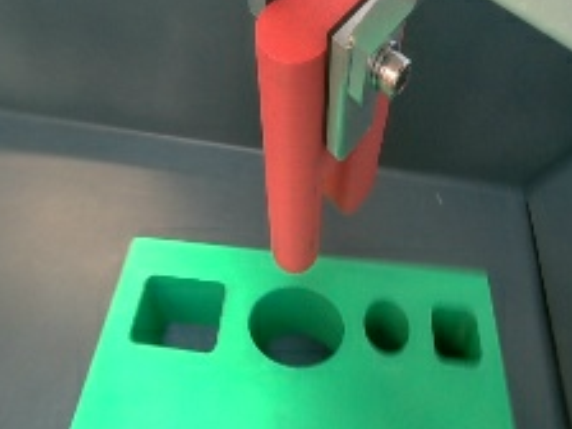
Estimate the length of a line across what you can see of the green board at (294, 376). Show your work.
Real size ≈ 22.7 cm
Endpoints: (88, 376), (501, 376)
Size in the image = 501 − 88 = 413 px
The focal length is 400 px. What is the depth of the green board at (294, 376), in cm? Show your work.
Depth = focal length × real size ÷ size in the image = 400 × 22.7 ÷ 413 = 22.0 cm
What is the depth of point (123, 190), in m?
0.351
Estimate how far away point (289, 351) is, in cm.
27.3
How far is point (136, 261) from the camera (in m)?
0.256
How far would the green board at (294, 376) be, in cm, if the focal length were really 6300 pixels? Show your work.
Depth = focal length × real size ÷ size in the image = 6300 × 22.7 ÷ 413 = 346.3 cm
